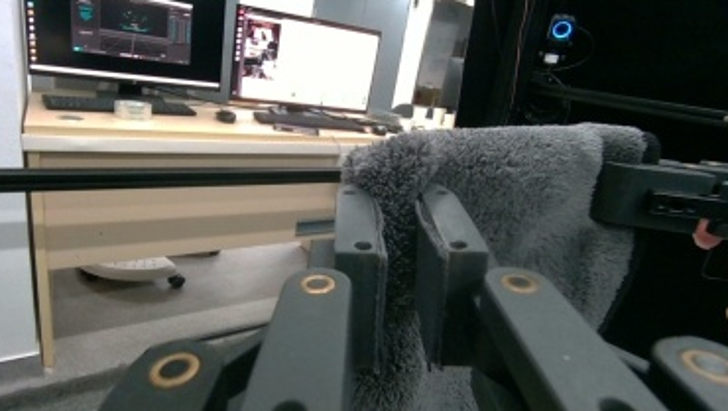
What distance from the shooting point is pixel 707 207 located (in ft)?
0.528

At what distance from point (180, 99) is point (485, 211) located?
172.6cm

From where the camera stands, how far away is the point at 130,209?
49.30 inches

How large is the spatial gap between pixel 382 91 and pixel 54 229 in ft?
15.454

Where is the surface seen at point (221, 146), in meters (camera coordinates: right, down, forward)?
(-0.433, -0.180, 1.274)

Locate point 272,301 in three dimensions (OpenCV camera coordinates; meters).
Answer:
(-0.387, 0.405, 1.799)

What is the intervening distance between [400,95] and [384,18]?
3.171 feet

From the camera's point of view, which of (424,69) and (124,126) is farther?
(424,69)

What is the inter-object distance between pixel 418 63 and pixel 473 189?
5887 mm

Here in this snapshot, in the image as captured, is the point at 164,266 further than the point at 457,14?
No

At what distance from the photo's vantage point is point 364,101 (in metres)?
1.957

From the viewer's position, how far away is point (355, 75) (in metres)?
1.879

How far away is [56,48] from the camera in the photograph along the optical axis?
4.250 ft

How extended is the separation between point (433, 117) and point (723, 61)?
1277 mm

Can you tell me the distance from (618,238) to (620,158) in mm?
33

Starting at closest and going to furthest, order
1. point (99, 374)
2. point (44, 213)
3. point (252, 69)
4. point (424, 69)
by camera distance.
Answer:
point (44, 213) < point (99, 374) < point (252, 69) < point (424, 69)

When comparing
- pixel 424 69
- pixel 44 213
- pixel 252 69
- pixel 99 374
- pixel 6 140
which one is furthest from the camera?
pixel 424 69

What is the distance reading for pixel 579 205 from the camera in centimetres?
17.2

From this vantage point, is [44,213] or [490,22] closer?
[44,213]

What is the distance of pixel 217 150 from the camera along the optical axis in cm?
127.1

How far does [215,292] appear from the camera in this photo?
1781mm

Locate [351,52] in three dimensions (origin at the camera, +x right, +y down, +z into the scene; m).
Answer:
(-0.057, -0.664, 1.824)

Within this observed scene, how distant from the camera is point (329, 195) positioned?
1668 millimetres
